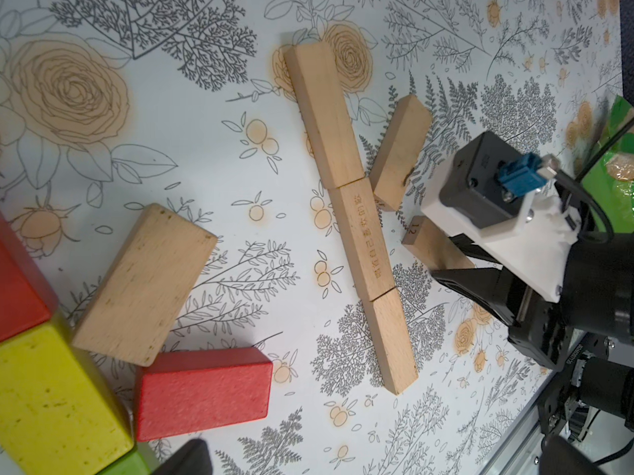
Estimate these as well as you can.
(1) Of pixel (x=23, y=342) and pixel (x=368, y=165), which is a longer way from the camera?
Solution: pixel (x=368, y=165)
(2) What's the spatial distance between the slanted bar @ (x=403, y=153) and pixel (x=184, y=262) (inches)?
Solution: ~6.1 inches
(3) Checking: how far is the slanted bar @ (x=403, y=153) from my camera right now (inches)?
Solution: ~9.3 inches
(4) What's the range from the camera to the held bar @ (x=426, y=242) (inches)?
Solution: ~10.0 inches
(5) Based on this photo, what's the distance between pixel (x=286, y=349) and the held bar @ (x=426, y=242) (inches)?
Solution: ~5.0 inches
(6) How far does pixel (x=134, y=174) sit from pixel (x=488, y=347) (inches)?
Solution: ~12.6 inches
